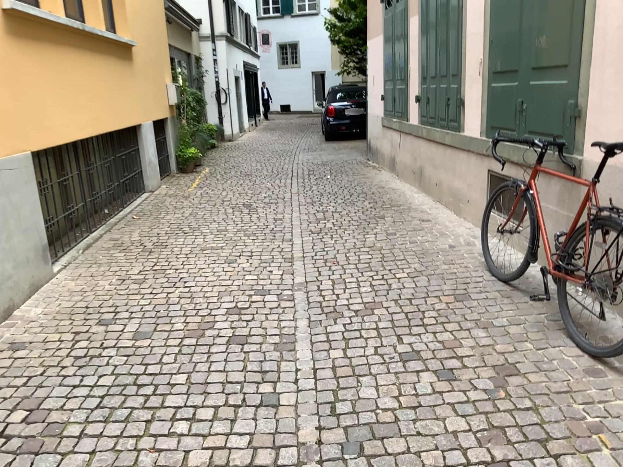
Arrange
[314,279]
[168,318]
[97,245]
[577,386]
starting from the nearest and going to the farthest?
[577,386], [168,318], [314,279], [97,245]

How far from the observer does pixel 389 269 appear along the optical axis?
4184 millimetres

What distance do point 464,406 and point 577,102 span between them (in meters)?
2.11

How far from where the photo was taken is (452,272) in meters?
4.05

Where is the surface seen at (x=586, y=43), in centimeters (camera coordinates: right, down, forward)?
(169, -115, 312)

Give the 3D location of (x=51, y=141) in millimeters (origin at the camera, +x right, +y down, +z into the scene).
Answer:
(-2116, -769, 4293)

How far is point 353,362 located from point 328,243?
7.24ft

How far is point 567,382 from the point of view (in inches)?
100

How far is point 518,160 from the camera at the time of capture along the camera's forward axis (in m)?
4.11

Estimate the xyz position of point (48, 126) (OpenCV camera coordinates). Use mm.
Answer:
(-2118, -883, 4258)

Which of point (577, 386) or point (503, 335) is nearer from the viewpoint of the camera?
point (577, 386)

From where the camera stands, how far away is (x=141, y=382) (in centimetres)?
271

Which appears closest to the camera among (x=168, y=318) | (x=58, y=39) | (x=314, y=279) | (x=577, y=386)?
(x=577, y=386)

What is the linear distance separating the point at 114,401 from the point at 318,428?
1.03m

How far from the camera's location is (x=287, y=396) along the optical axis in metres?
2.58

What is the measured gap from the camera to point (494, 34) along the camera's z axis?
14.3 ft

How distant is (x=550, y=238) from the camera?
136 inches

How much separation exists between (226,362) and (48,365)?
3.24 feet

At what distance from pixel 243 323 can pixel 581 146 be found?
244 cm

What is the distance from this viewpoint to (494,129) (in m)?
4.47

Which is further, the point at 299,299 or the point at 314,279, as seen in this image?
the point at 314,279

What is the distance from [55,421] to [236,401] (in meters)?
0.82

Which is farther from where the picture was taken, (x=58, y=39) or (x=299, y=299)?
(x=58, y=39)
